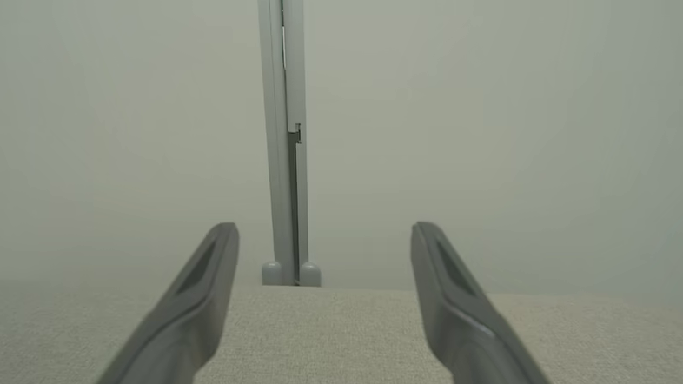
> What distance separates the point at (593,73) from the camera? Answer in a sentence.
The z-distance from the camera to the point at (593,73) is 26.1 in.
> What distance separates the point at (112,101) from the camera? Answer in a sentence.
The z-distance from the camera to the point at (112,101) is 28.1 in.
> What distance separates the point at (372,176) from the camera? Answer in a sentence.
The z-distance from the camera to the point at (372,176) is 28.9 in.
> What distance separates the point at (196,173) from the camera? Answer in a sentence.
The z-distance from the camera to the point at (196,173) is 29.4 in.
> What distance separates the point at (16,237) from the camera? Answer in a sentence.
The z-distance from the camera to the point at (16,237) is 31.5 in.
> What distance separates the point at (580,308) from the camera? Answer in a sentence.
The z-distance from the camera to the point at (580,308) is 17.3 in.
